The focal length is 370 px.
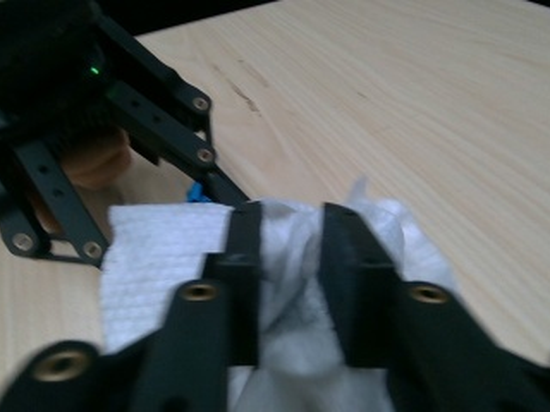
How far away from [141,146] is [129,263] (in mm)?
91

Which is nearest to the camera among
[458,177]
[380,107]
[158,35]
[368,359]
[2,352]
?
[368,359]

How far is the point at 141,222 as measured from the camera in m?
0.115

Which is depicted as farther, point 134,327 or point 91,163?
point 91,163

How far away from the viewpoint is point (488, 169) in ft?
0.769

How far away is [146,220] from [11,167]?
69 mm

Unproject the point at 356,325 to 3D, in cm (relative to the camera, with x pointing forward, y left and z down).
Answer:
(7.3, -1.6, 2.3)

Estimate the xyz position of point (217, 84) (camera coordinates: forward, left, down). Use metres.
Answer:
(0.319, 0.050, -0.104)

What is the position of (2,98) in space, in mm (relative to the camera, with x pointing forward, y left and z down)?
(129, 98, -39)

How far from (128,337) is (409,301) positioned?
7.1 cm

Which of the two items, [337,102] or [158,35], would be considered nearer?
[337,102]

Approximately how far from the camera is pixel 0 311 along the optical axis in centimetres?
17.7

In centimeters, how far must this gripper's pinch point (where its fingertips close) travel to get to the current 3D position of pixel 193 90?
8.0

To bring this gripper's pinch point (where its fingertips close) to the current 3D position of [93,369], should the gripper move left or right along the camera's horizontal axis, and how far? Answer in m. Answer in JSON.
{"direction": "left", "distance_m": 0.029}

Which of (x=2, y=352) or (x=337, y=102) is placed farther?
(x=337, y=102)

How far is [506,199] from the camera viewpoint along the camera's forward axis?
216 mm

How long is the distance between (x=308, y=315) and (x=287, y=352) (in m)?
0.011

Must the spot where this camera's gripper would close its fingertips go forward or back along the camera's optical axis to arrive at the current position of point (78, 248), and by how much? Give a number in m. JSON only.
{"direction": "forward", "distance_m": 0.018}

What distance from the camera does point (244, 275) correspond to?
0.232ft

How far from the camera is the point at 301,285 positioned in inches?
3.86

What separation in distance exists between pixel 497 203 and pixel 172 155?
17.8 cm

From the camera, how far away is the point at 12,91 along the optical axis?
130mm

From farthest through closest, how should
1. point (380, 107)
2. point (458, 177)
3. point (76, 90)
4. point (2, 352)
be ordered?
point (380, 107), point (458, 177), point (2, 352), point (76, 90)

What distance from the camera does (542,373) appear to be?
0.184ft

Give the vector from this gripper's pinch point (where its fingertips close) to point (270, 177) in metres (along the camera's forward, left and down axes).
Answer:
(0.124, 0.005, -0.024)

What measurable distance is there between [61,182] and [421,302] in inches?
4.98

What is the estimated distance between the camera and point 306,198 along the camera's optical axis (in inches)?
8.77
